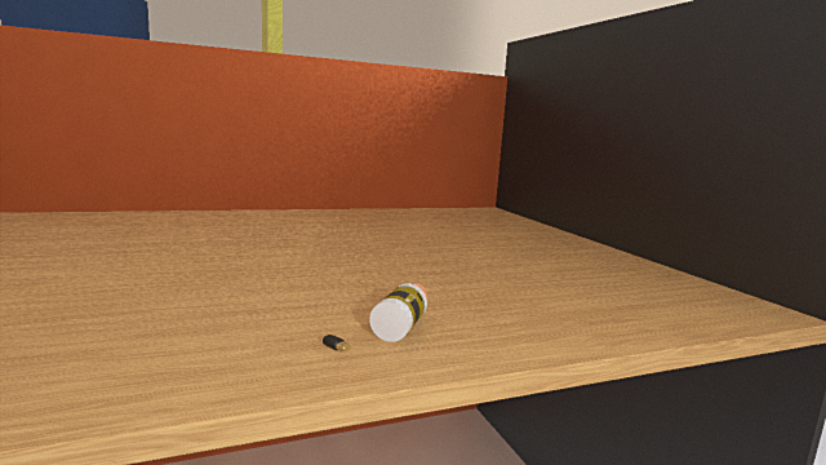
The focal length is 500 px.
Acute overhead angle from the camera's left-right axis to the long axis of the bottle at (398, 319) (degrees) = 72
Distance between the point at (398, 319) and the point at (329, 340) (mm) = 84
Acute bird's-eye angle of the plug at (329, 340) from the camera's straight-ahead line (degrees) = 53
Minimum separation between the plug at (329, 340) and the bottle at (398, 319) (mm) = 41
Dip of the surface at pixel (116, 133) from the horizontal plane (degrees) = 90
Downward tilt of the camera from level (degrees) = 13
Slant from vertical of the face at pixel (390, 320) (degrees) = 0
